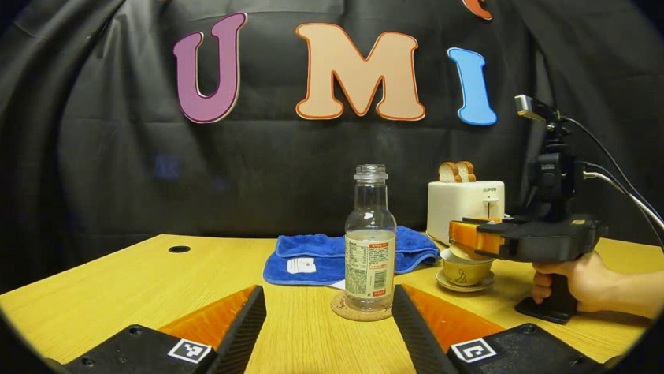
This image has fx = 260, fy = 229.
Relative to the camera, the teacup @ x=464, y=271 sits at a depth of 0.284 meters.
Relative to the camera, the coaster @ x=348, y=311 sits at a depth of 0.282 meters.
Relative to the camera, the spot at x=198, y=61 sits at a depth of 0.517 meters.
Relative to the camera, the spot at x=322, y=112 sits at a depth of 0.582 meters.
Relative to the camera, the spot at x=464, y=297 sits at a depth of 0.286 meters.
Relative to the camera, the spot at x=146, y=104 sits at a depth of 0.532 meters.
